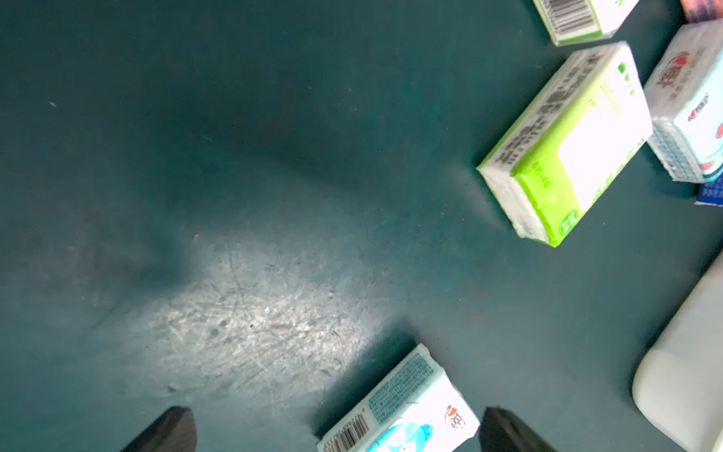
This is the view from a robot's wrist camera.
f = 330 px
The camera sees the lone light blue packet @ (396, 430) at a depth of 15.3 cm.
Relative to the camera, the surface at (479, 347) sits at a depth of 20.0 cm.
The depth of the surface at (538, 38) is 16.2 cm.
Along the camera's viewing axis, the surface at (594, 335) is 25.0 cm out.
The difference in camera distance, the surface at (520, 17) minus the surface at (497, 447), is 6.7 cm.
From where the picture was taken, the surface at (23, 292) is about 10.0 cm away.
